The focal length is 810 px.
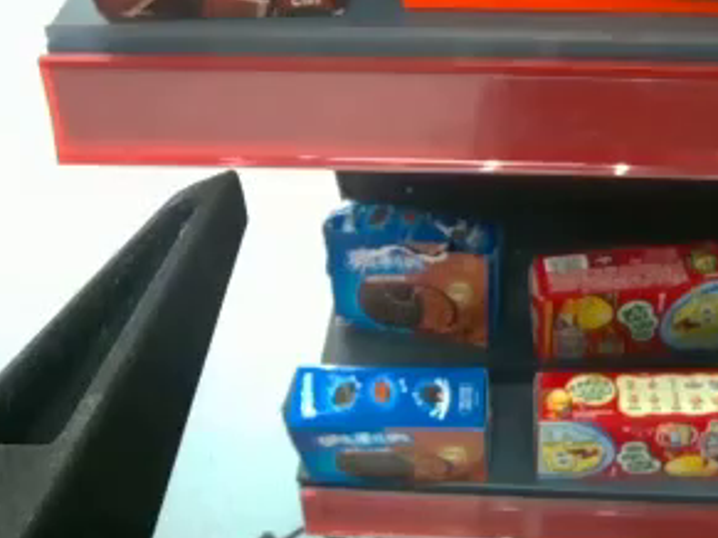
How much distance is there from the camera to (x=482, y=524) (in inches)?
23.71

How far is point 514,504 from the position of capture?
0.582 meters

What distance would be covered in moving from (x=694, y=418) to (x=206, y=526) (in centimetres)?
80.1

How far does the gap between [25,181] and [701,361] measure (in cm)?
135.5

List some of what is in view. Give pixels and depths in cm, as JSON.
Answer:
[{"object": "small snack boxes", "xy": [630, 304], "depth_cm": 59.6}]

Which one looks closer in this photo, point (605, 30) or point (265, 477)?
point (605, 30)

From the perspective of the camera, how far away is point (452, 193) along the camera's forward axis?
2.147 ft

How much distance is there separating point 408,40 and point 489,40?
0.093 feet

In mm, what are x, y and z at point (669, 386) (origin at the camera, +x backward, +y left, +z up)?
(-528, -213, -80)

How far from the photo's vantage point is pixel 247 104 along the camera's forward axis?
297 millimetres

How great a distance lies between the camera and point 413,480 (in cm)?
59.0

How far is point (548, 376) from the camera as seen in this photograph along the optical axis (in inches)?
21.47

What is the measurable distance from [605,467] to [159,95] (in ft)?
1.359

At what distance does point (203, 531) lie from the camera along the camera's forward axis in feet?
3.747

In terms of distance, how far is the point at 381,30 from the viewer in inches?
11.18

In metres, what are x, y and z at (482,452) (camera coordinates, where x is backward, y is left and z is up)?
(-0.549, -0.087, -0.126)

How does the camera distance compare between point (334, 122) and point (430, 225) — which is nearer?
point (334, 122)
